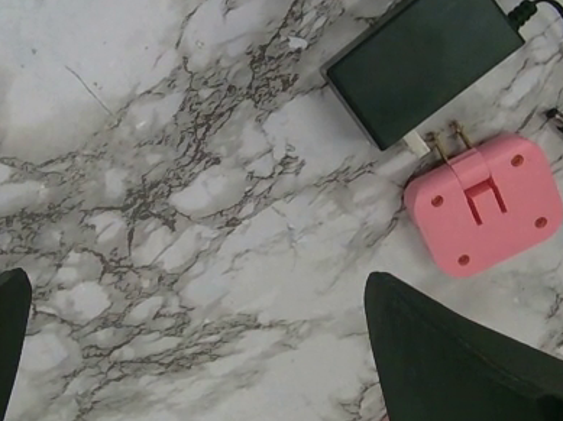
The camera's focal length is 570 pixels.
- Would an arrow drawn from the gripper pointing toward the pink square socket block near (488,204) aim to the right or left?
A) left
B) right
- B) right
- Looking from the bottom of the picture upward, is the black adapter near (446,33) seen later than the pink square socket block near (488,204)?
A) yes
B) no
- A) yes
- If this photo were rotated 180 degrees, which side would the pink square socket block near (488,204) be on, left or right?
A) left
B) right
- A) left
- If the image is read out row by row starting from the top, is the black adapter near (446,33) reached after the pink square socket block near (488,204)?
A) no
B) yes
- A) no
